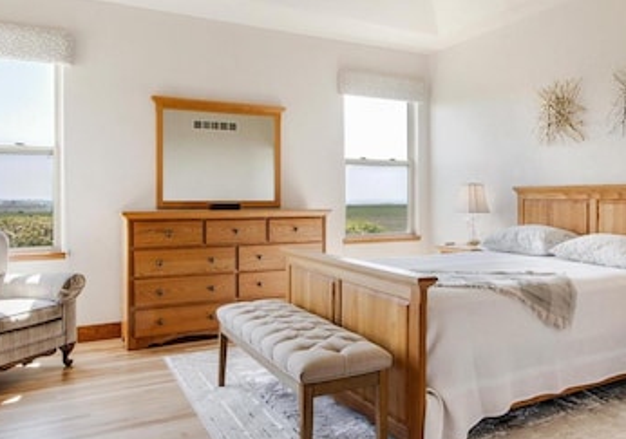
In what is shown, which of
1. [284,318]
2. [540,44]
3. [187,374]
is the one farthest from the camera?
[540,44]

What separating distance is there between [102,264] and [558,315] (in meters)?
3.57

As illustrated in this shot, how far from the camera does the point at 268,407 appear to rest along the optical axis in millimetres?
3039

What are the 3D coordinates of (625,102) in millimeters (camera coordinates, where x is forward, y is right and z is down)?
(3625, 2239, -844)

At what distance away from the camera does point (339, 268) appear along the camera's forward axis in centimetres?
291

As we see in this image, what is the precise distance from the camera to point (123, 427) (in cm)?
294

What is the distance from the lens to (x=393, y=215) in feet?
19.4

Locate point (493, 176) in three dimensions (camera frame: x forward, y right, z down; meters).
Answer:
(5.02, 1.71, -0.41)

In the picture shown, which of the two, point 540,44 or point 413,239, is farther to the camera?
point 413,239

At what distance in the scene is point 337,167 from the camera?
5517 millimetres

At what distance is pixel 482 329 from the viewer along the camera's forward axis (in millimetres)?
2430

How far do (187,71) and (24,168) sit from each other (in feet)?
4.75

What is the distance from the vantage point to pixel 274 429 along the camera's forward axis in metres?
2.77

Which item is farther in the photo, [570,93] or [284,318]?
[570,93]

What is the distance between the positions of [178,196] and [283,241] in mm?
980

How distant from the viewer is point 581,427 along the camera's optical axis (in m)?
2.53

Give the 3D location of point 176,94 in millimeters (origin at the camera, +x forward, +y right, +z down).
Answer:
(4929, -1117, -1065)

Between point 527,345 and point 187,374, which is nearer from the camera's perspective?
point 527,345

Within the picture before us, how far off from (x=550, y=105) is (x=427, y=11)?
1.54 m

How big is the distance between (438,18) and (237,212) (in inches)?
102

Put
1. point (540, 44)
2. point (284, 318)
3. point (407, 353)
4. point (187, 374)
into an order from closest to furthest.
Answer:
1. point (407, 353)
2. point (284, 318)
3. point (187, 374)
4. point (540, 44)

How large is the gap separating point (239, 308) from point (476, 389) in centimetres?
141

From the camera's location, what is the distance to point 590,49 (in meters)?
3.89
